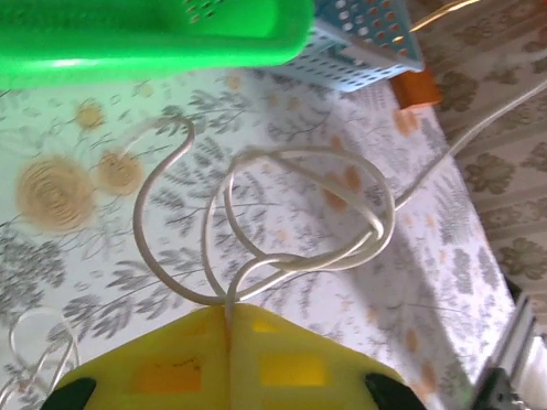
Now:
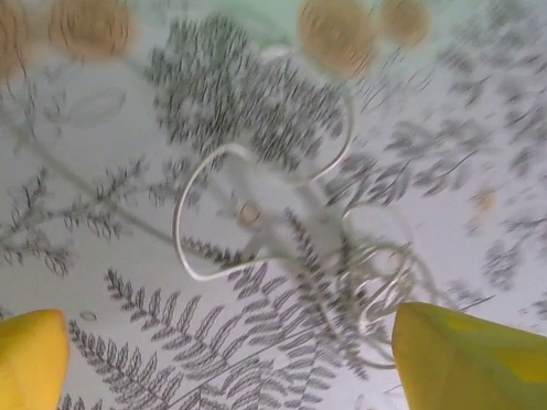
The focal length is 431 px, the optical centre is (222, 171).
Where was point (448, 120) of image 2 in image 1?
[164, 251]
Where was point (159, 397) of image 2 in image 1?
out of view
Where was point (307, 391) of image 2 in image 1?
out of view
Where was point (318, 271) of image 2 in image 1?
out of view
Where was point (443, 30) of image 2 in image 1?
[156, 177]
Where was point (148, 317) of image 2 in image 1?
out of view
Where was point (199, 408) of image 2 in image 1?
out of view
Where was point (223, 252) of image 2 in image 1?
out of view
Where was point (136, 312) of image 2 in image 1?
out of view
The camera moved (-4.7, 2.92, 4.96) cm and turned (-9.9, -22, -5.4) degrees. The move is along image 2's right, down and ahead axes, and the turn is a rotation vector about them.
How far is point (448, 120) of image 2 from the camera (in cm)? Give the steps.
Same point in image 1: (164, 251)
Lens distortion: small
Without the rotation = (164, 251) rotated by (9.9, 22, 5.4) degrees = (328, 178)
Shift in x = 328 − 448 = -120 px
Pixels from centre = 328 − 222 = 106 px
Depth = (focal length × move right − pixels from centre × move ahead) / shift = (431 × (-4.7) − 106 × 4.96) / (-120) = (-2025.7 − 525.76) / (-120) = -2551.46 / (-120) = 21.3 cm
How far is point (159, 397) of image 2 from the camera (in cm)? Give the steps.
Same point in image 1: out of view, so can't triangulate
Depth ≈ 14.6 cm
